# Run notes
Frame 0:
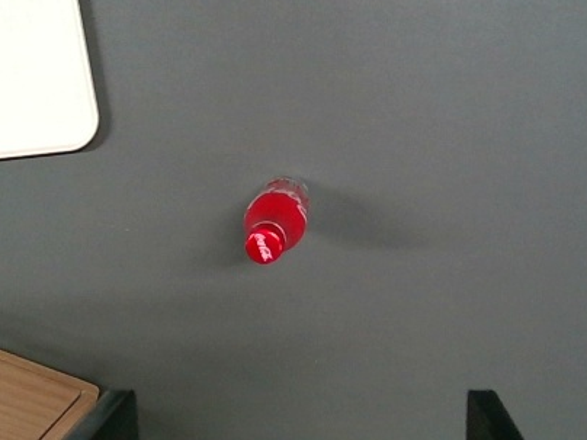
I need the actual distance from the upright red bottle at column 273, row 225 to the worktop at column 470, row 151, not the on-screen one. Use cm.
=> Best guess: 26.2 cm.
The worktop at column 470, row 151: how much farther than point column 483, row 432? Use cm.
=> Roughly 45.4 cm.
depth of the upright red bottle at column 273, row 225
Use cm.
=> Estimated at 42.0 cm.
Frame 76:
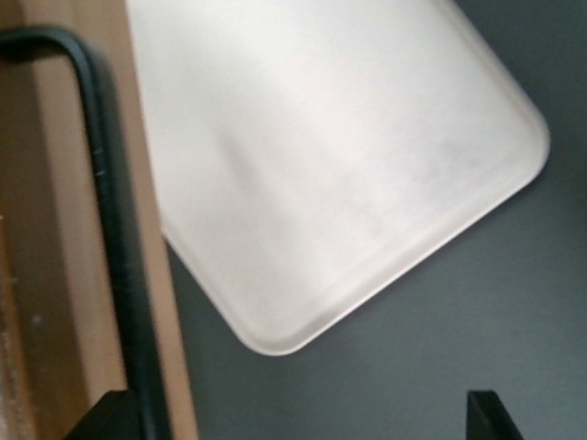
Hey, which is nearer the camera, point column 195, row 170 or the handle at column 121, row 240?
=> The handle at column 121, row 240 is nearer the lens.
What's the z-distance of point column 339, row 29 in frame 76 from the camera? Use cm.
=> Maybe 41.8 cm.
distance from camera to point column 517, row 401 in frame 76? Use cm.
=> 41.1 cm, roughly.
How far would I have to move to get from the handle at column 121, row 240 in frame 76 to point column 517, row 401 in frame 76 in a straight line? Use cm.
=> roughly 34.7 cm
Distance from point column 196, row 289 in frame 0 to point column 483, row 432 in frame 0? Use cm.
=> The distance is about 52.2 cm.
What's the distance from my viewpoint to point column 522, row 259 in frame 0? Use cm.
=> Its depth is about 59.4 cm.
